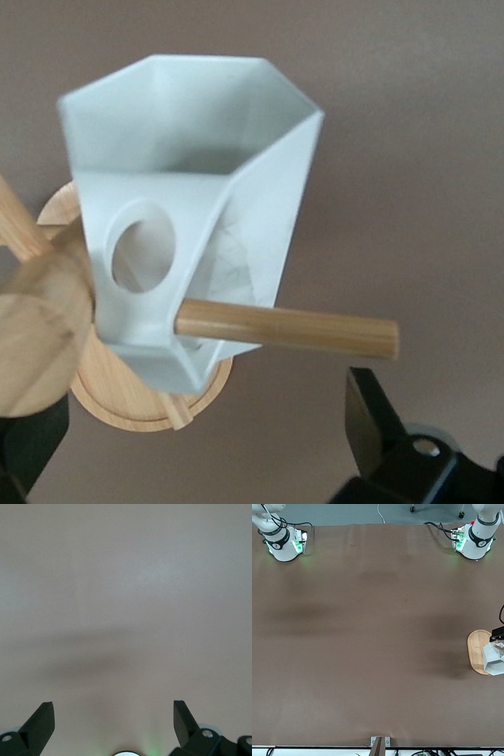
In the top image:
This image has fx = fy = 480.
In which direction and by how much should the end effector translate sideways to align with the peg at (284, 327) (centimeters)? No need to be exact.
2 cm right
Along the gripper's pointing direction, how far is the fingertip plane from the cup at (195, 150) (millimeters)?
29 mm
